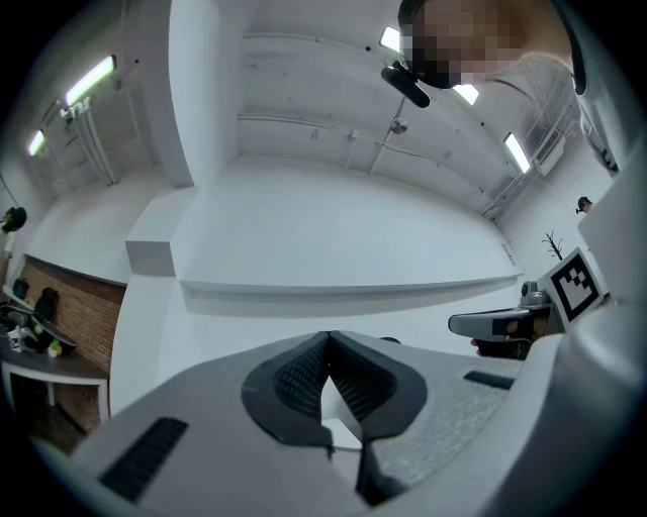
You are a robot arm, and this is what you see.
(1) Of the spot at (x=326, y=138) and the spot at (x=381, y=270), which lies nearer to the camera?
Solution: spot at (x=381, y=270)
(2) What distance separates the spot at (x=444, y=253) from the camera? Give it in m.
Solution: 1.37
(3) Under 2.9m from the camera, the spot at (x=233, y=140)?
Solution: yep
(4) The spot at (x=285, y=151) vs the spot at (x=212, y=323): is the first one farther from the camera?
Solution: yep
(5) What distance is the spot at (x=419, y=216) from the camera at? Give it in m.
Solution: 1.63
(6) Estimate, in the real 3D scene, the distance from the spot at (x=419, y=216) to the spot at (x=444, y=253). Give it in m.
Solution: 0.54
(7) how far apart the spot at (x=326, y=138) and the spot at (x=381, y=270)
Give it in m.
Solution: 1.64
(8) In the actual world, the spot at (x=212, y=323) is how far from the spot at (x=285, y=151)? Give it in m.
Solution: 1.94
